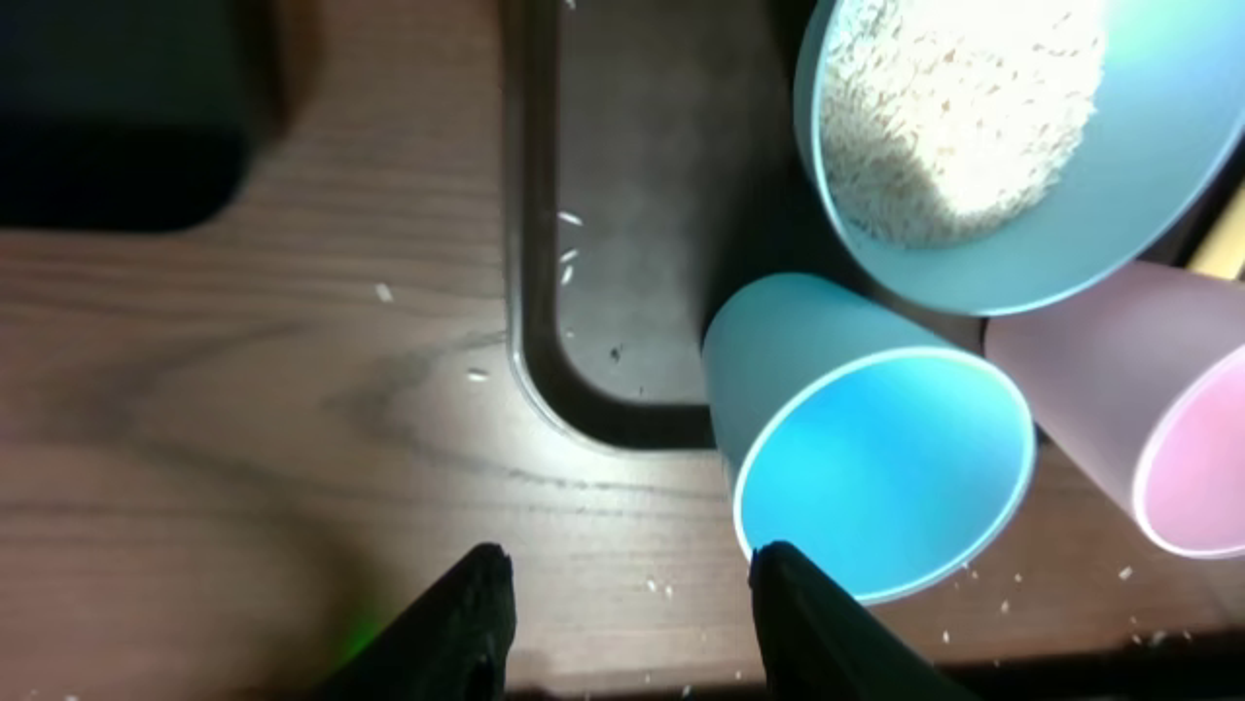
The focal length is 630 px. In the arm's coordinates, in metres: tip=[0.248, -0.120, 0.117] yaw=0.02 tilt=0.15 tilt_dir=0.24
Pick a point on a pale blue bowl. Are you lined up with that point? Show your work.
Pale blue bowl: pixel (1164, 127)
Going straight down, the gripper lands at: (569, 294)
Error right in the picture ≈ 0.167 m
Error up in the picture ≈ 0.057 m
Picture right, in the arm's axes = (cos(yaw), sin(yaw)) = (cos(0.02), sin(0.02)) = (1.000, 0.020)
Picture up, in the arm's axes = (-sin(yaw), cos(yaw)) = (-0.020, 1.000)
Move = error right · picture right + error up · picture up = 0.167 · (1.000, 0.020) + 0.057 · (-0.020, 1.000) = (0.166, 0.060) m
New position = tip + move = (0.248, -0.120) + (0.166, 0.060) = (0.414, -0.060) m
Length of the move = √(0.166² + 0.060²) = 0.177 m
Lined up (within 0.02 m)? 0.177 ≥ 0.02, so no
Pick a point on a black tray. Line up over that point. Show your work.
Black tray: pixel (650, 143)
Going straight down, the gripper lands at: (569, 294)
Error right in the picture ≈ 0.026 m
Error up in the picture ≈ 0.048 m
Picture right, in the arm's axes = (cos(yaw), sin(yaw)) = (cos(0.02), sin(0.02)) = (1.000, 0.020)
Picture up, in the arm's axes = (-sin(yaw), cos(yaw)) = (-0.020, 1.000)
Move = error right · picture right + error up · picture up = 0.026 · (1.000, 0.020) + 0.048 · (-0.020, 1.000) = (0.025, 0.049) m
New position = tip + move = (0.248, -0.120) + (0.025, 0.049) = (0.273, -0.071) m
Length of the move = √(0.025² + 0.049²) = 0.055 m
Already lined up (within 0.02 m)? 0.055 ≥ 0.02, so no
